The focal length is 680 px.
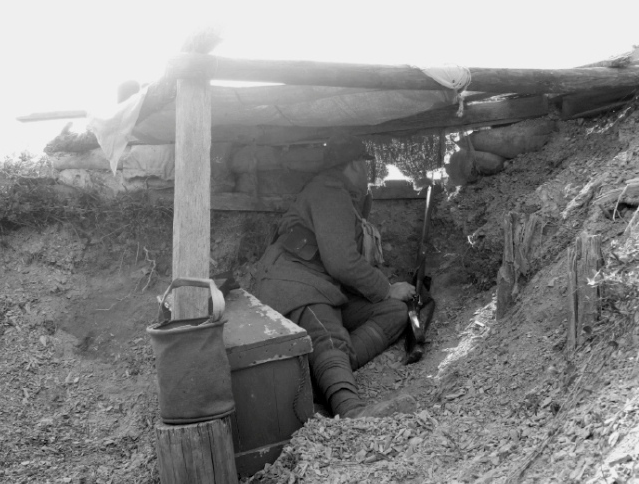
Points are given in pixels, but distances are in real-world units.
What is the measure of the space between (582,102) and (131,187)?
408 centimetres

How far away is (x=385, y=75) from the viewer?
425 centimetres

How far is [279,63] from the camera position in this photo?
3.94m

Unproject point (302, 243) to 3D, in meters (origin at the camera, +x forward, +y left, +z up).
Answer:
(5.32, 0.13, -0.01)

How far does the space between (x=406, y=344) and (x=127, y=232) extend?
2.77 m

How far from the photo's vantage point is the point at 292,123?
521 cm

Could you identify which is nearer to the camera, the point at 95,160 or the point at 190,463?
the point at 190,463

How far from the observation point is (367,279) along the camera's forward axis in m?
5.24

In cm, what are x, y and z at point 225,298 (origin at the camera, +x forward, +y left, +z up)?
(473, 66, -40)

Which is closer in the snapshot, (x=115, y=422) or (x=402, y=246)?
(x=115, y=422)

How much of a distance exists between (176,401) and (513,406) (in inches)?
65.9

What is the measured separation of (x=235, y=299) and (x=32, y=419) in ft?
5.53

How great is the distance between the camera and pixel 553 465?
7.88 ft

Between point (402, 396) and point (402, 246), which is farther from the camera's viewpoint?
point (402, 246)

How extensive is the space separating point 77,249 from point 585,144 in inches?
175

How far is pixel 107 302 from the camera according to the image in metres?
5.93

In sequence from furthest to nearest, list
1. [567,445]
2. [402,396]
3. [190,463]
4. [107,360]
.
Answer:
1. [107,360]
2. [402,396]
3. [190,463]
4. [567,445]

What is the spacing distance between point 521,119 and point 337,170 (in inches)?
67.6

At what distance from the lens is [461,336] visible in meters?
5.00

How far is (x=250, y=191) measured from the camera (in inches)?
249

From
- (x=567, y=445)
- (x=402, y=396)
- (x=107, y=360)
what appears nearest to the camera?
(x=567, y=445)

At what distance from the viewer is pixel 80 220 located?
6231 millimetres

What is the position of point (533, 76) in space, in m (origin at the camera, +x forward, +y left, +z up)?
(4.88, -1.54, 1.19)
